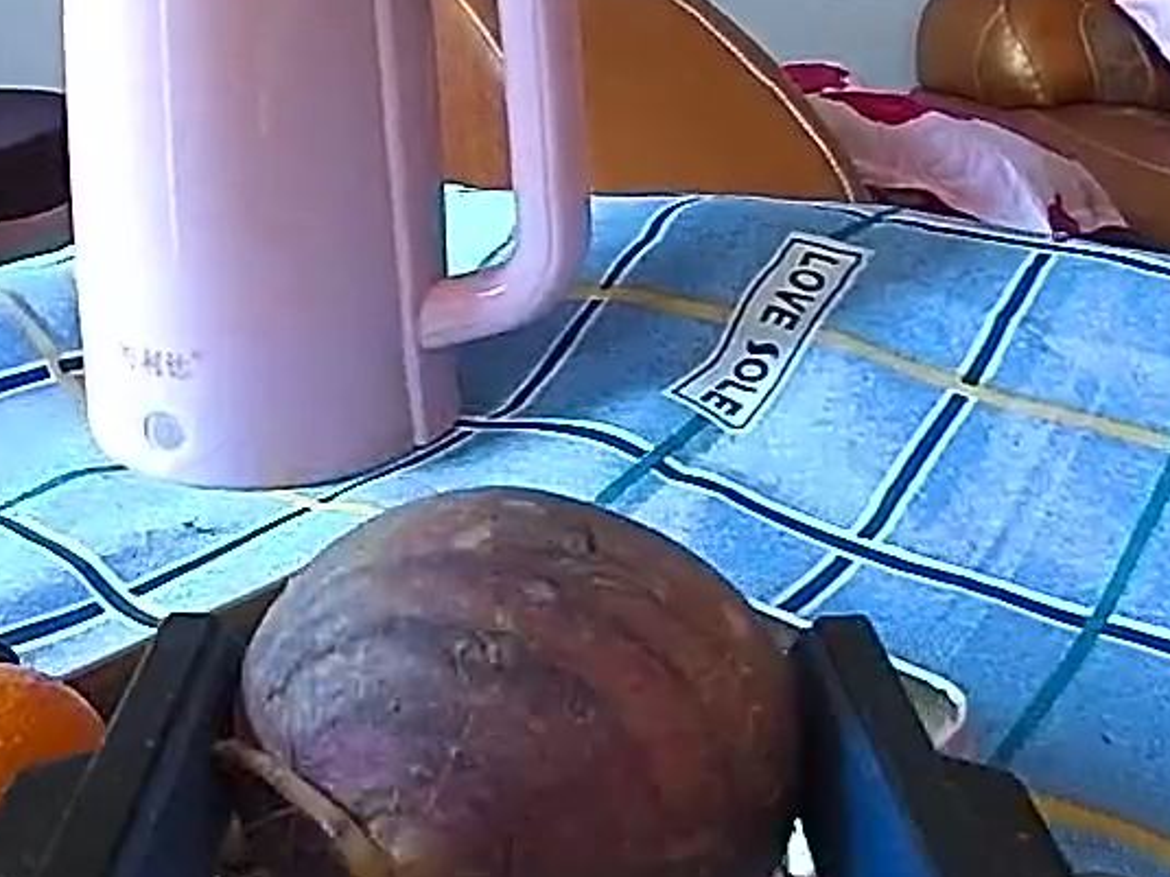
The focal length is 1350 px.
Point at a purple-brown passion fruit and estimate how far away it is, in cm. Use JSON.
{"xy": [525, 740], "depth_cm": 9.5}
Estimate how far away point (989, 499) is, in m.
0.395
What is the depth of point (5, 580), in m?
0.379
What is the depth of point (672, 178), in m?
1.169
